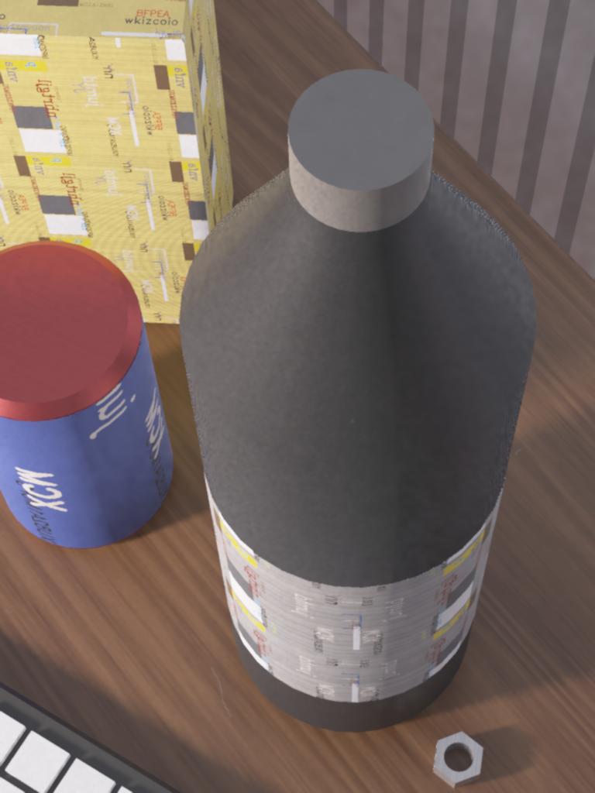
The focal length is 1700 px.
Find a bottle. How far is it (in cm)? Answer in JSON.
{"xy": [355, 406], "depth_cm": 38.6}
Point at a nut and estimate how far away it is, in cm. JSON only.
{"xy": [464, 745], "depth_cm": 59.8}
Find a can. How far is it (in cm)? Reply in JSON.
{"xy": [77, 398], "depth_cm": 53.4}
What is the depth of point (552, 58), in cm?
76.6
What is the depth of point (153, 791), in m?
0.586
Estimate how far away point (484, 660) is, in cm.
61.8
